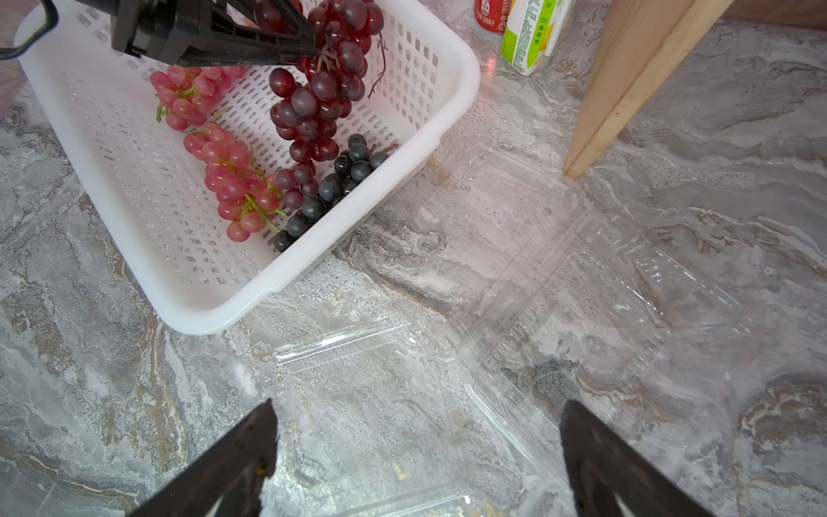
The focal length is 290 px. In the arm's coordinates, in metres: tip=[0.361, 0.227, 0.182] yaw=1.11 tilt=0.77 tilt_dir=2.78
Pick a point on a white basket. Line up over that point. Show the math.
White basket: pixel (173, 241)
Going straight down, the gripper lands at: (432, 377)
Gap right in the image ~ -0.189 m
Gap up in the image ~ 0.090 m
Image right, in the arm's axes = (cos(yaw), sin(yaw)) = (cos(1.11), sin(1.11)) = (0.445, 0.896)
Image up, in the arm's axes = (-sin(yaw), cos(yaw)) = (-0.896, 0.445)
Move = gap right * image right + gap up * image up = -0.189 * (0.445, 0.896) + 0.090 * (-0.896, 0.445) = (-0.165, -0.129) m
New position = tip + move = (0.361, 0.227) + (-0.165, -0.129) = (0.196, 0.098) m
Distance to move = sqrt((-0.165)**2 + (-0.129)**2) = 0.209 m
Lined up before moving (within 0.02 m)? 0.209 >= 0.02, so no
